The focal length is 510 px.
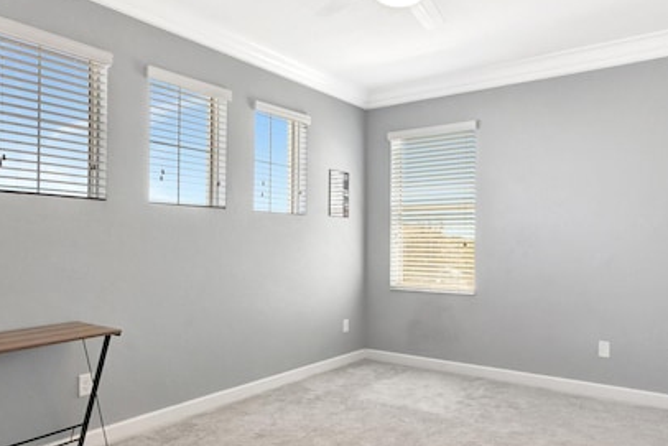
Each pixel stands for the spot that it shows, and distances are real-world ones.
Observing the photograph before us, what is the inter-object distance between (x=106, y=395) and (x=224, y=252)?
47.4 inches

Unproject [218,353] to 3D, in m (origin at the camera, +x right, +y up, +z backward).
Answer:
(-0.83, -0.95, -3.81)

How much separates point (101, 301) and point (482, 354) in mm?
2993

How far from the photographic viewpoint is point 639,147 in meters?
3.57

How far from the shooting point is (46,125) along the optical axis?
3.00 m

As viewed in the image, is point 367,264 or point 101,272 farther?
point 367,264

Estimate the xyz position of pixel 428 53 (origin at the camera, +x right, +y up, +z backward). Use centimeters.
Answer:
(77, 135, -409)

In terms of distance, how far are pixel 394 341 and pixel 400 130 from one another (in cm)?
208

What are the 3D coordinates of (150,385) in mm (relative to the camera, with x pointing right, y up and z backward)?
(-1157, -1053, -3404)

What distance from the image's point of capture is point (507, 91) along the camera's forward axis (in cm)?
430

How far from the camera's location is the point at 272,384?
13.7 ft

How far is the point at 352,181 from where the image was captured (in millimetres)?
5103

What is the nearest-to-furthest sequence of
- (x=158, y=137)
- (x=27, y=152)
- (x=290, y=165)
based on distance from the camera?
(x=27, y=152)
(x=158, y=137)
(x=290, y=165)

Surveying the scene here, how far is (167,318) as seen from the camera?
351 centimetres

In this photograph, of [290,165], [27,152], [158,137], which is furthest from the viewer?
[290,165]

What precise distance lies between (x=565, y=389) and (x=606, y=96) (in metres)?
2.34

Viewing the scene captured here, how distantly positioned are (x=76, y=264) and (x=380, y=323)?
2.88 m

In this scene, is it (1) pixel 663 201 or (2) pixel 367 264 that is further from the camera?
(2) pixel 367 264

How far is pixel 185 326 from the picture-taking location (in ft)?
11.9

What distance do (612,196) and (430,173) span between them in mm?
1683

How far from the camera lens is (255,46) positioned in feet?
13.4

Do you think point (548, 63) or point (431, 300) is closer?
point (548, 63)

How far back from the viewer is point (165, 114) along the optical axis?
11.7 ft
